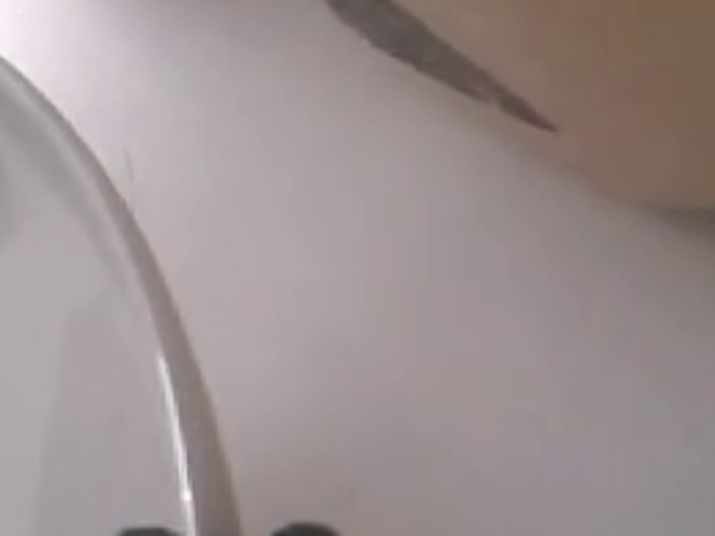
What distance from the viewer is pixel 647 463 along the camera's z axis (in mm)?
305

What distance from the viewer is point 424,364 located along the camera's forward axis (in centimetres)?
34.0

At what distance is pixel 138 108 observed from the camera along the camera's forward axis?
1.406ft

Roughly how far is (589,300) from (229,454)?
9.9 centimetres

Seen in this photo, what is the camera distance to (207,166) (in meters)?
0.40

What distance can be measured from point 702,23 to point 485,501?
0.12 m

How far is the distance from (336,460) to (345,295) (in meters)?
0.05

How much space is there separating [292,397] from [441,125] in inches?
3.35

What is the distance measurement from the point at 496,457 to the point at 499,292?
1.71 inches

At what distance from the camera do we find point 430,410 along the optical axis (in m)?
0.33

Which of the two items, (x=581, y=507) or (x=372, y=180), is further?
(x=372, y=180)

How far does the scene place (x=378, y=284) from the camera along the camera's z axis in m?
0.36

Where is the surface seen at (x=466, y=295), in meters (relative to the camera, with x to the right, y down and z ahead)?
(0.027, 0.007, 0.344)

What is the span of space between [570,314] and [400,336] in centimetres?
4.3

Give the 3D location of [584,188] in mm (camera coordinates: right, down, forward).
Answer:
(55, -20, 346)

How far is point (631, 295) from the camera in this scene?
32.6 centimetres

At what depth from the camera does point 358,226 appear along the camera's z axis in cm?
36.9

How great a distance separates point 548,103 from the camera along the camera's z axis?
28.2cm

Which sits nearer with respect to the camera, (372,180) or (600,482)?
(600,482)

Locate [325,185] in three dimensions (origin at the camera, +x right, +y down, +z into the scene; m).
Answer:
(-0.009, -0.023, 0.380)
